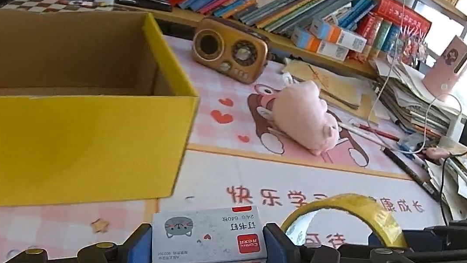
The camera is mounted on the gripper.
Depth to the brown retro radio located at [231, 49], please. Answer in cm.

55.0 cm.

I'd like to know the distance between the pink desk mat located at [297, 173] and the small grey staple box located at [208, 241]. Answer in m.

0.309 m.

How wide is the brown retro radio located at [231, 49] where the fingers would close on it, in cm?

8.4 cm.

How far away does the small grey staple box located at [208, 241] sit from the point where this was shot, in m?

0.128 m.

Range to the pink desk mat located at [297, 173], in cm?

41.5 cm.

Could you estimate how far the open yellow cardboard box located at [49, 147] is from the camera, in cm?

23.0 cm.

